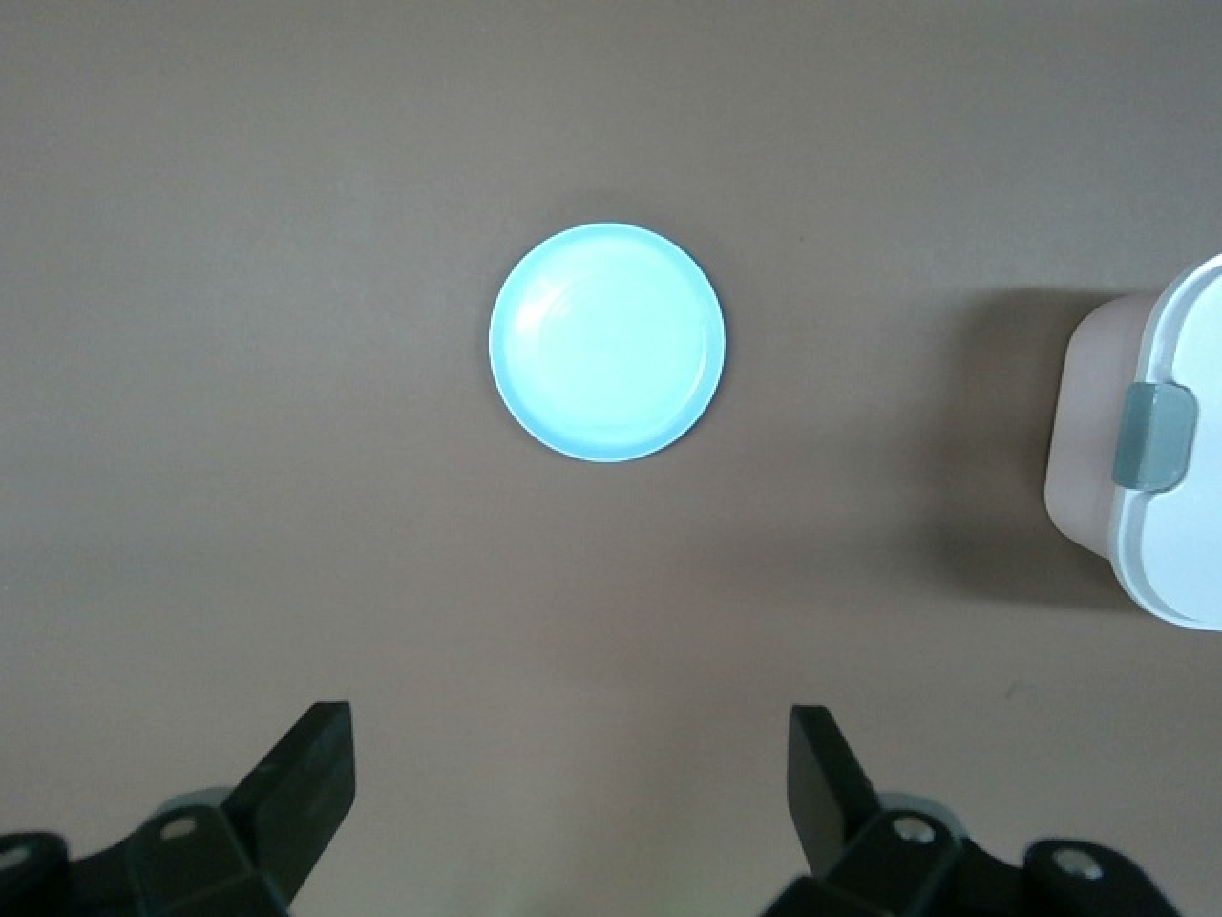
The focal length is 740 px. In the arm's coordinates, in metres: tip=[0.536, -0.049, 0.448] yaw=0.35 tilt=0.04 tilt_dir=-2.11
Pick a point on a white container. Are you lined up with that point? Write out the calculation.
White container: at (1135, 457)
Going straight down, the gripper lands at: (622, 480)
Offset right in the picture ≈ 0.317 m
Offset up in the picture ≈ 0.029 m
Picture right, in the arm's axes = (cos(yaw), sin(yaw)) = (cos(0.35), sin(0.35)) = (0.939, 0.343)
Picture up, in the arm's axes = (-sin(yaw), cos(yaw)) = (-0.343, 0.939)
Move = offset right * picture right + offset up * picture up = 0.317 * (0.939, 0.343) + 0.029 * (-0.343, 0.939) = (0.288, 0.136) m
Target = tip + move = (0.536, -0.049) + (0.288, 0.136) = (0.824, 0.087) m
Distance to move = sqrt(0.288^2 + 0.136^2) = 0.318 m
Lined up (within 0.02 m)? 0.318 >= 0.02, so no
